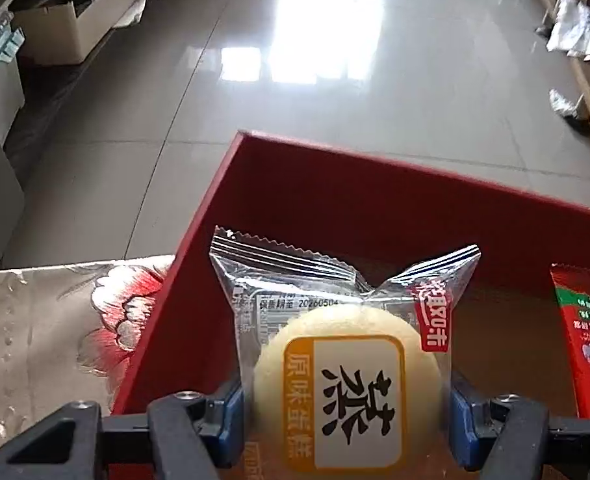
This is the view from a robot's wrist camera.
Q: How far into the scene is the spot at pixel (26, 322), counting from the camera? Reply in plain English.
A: The depth is 237 millimeters.
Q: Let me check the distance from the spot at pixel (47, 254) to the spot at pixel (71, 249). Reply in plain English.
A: That's roughly 35 millimeters.
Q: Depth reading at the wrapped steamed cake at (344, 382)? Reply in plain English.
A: The depth is 108 millimeters.
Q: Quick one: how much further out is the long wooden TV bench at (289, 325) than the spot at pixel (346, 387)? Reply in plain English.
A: This image doesn't seem to have a long wooden TV bench in it.
